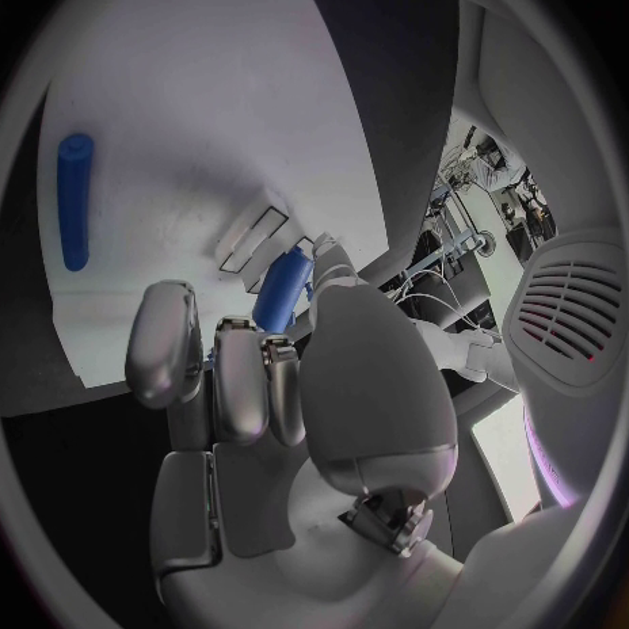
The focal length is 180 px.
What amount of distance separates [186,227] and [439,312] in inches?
67.46

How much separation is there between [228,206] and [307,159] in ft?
0.172

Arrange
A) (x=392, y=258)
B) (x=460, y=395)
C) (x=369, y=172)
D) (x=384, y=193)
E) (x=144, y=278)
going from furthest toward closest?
(x=460, y=395) > (x=392, y=258) > (x=384, y=193) > (x=369, y=172) > (x=144, y=278)

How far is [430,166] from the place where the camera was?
156mm

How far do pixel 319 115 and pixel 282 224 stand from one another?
5.8cm

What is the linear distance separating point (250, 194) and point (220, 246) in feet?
0.128

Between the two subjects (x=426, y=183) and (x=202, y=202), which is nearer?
(x=202, y=202)

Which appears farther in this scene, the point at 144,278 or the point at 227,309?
the point at 227,309

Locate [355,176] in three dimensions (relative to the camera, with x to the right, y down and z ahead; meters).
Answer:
(0.033, -0.087, 0.127)

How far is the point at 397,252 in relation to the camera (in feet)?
1.288

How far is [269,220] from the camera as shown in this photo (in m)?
0.108

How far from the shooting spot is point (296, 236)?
0.126 m

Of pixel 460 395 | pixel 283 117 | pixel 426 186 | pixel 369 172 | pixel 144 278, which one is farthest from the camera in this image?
pixel 460 395

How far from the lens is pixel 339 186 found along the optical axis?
0.419 ft

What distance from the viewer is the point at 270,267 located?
13.7 centimetres

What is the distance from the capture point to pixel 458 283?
3.878ft

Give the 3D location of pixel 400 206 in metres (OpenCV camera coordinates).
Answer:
(0.114, -0.112, 0.209)

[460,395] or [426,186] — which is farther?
[460,395]

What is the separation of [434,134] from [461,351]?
1.723 feet

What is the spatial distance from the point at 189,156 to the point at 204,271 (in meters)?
0.084

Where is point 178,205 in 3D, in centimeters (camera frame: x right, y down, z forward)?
(-7.1, -4.7, 7.3)

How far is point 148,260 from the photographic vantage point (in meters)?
0.085

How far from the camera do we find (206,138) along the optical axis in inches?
2.22
